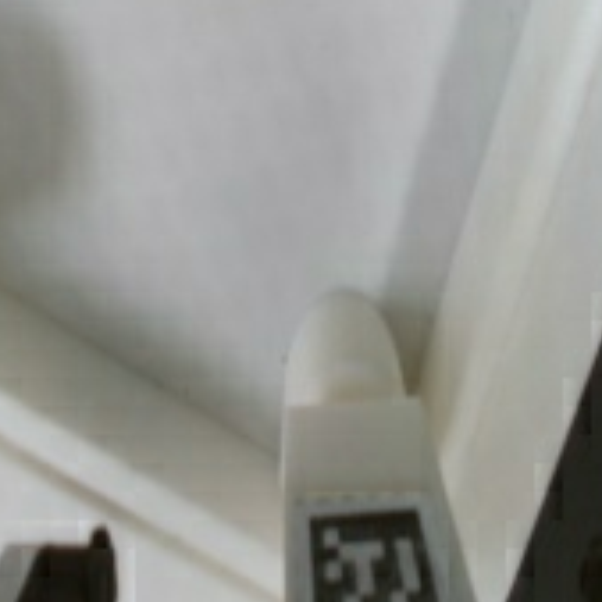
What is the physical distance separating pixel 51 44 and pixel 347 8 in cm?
7.3

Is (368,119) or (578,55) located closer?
(578,55)

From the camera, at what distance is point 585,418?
0.163m

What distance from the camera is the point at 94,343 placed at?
0.506 feet

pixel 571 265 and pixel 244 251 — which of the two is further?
pixel 244 251

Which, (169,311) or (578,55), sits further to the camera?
(169,311)

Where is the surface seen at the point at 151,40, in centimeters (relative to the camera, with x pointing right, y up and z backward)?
(-3.7, 3.6, -13.9)

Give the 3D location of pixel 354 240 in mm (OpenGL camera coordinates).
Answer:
(14, 9, -149)

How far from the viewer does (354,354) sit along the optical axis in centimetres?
13.1

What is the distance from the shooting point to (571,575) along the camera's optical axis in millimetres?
174

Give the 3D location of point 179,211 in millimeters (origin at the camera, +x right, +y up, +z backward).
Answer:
(-32, 13, -148)

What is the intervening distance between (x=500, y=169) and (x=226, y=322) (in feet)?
0.243

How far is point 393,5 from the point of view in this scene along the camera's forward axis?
138 mm

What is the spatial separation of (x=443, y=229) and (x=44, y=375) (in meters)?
0.103

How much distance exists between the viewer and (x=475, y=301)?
0.435ft

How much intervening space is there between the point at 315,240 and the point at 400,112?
1.14 inches

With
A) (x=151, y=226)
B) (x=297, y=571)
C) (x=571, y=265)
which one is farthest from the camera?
(x=151, y=226)

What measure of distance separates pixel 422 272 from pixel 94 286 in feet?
0.288

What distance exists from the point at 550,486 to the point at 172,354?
0.370 ft

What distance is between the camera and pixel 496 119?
0.140 metres

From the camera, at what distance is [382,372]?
0.433ft

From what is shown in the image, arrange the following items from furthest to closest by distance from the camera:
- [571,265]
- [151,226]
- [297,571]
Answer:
[151,226] > [571,265] > [297,571]

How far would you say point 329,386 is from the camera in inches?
4.98
